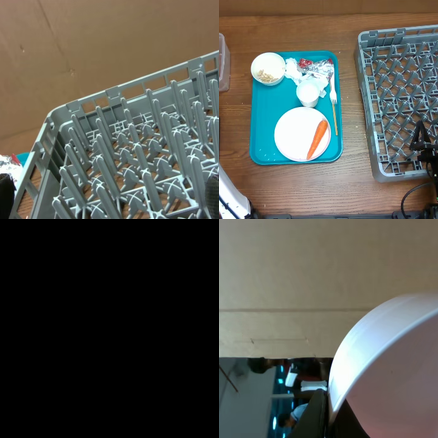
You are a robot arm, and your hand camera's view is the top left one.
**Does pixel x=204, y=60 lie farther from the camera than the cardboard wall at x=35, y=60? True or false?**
false

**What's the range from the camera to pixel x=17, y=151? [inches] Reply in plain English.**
The estimated depth of pixel x=17, y=151 from the camera is 28.0 in.

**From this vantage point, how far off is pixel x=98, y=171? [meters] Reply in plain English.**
From the lens, pixel x=98, y=171 is about 0.372 m away.

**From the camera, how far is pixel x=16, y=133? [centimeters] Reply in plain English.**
The camera is separated from pixel x=16, y=133 by 68.2 cm.

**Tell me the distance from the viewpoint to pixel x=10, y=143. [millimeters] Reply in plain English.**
From the viewpoint of this photo, pixel x=10, y=143 is 700 mm away.

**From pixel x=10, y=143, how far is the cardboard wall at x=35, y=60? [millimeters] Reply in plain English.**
The 3D distance between pixel x=10, y=143 and the cardboard wall at x=35, y=60 comes to 312 mm.

